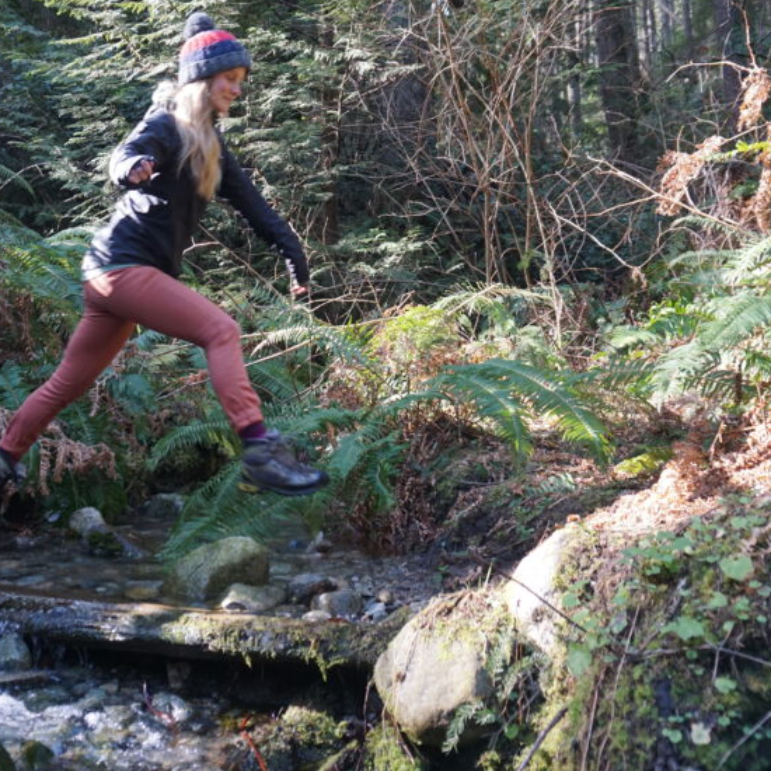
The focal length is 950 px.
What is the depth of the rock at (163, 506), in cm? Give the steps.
Endpoints: (142, 506), (184, 506)
Actual size: about 25.7 cm
Size in the image = 184 - 142 = 42 px
Distance = focal length * actual size / size in the image = 950 * 25.7 / 42 = 581.3 cm
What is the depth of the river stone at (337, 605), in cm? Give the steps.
Endpoints: (311, 604), (363, 604)
Actual size: about 22.3 cm
Size in the image = 363 - 311 = 52 px
Distance = focal length * actual size / size in the image = 950 * 22.3 / 52 = 407.4 cm
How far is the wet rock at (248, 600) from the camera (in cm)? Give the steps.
Endpoints: (222, 597), (285, 600)
Actual size: about 27.5 cm
Size in the image = sqrt((285 - 222)^2 + (600 - 597)^2) = 63 px
Distance = focal length * actual size / size in the image = 950 * 27.5 / 63 = 414.7 cm
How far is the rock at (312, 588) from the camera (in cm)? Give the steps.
Endpoints: (291, 600), (331, 577)
Actual size: about 20.4 cm
Size in the image = sqrt((331 - 291)^2 + (600 - 577)^2) = 46 px
Distance = focal length * actual size / size in the image = 950 * 20.4 / 46 = 421.3 cm
